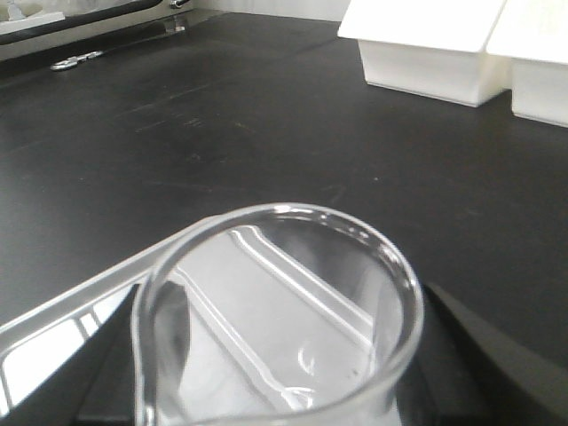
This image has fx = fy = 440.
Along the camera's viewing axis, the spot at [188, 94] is 0.54 m out.
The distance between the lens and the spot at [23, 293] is 0.25 m.
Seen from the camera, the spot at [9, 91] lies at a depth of 0.67 m.
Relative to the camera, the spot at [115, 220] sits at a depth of 0.31 m.
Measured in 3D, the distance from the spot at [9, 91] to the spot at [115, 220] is 0.50 m.
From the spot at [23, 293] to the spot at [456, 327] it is 0.24 m.
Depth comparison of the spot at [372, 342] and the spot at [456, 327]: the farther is the spot at [372, 342].
